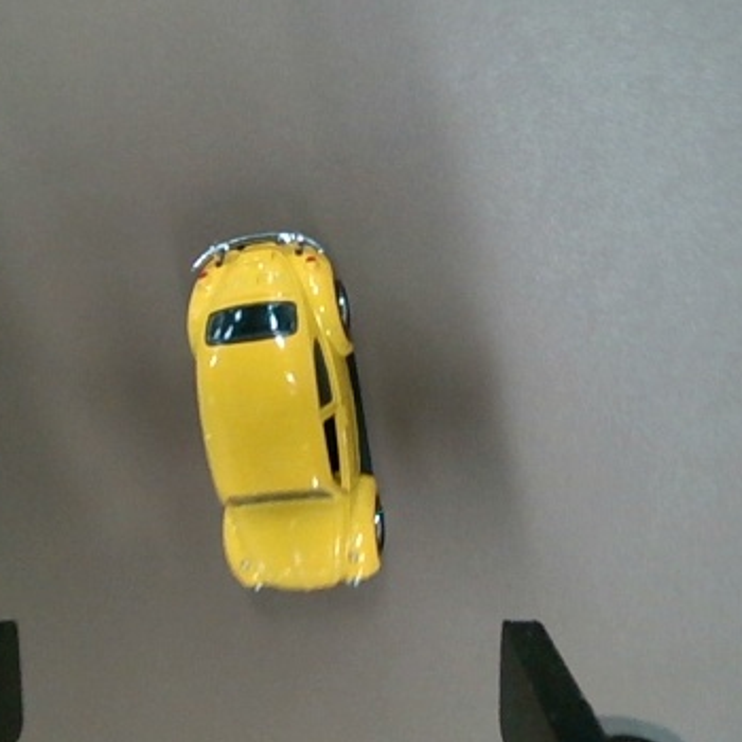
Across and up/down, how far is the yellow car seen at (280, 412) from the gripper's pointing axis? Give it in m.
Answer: Go 0.001 metres to the right and 0.035 metres up.
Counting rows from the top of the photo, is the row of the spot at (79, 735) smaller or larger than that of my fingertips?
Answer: The row number is larger for the spot at (79, 735).
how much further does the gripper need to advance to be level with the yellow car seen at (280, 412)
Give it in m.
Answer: Something like 0.058 metres.
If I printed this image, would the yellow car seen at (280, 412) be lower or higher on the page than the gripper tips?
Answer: In the image, the yellow car seen at (280, 412) appears higher than the gripper tips.
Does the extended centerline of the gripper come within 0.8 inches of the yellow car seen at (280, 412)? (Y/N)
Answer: N
